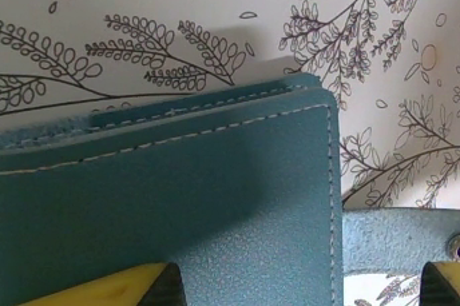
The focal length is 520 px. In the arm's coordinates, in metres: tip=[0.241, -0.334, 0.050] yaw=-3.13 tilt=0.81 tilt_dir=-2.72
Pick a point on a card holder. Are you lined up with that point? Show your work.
Card holder: at (215, 185)
Going straight down, the gripper lands at: (241, 255)
Error right in the image ~ -0.005 m
Error up in the image ~ 0.016 m
Image right, in the arm's axes = (cos(yaw), sin(yaw)) = (cos(-3.13), sin(-3.13)) = (-1.000, -0.012)
Image up, in the arm's axes = (-sin(yaw), cos(yaw)) = (0.012, -1.000)
Move = error right * image right + error up * image up = -0.005 * (-1.000, -0.012) + 0.016 * (0.012, -1.000) = (0.005, -0.016) m
New position = tip + move = (0.241, -0.334) + (0.005, -0.016) = (0.246, -0.350) m
Length of the move = sqrt(0.005**2 + (-0.016)**2) = 0.017 m
Lined up (within 0.02 m)? 0.017 < 0.02, so yes
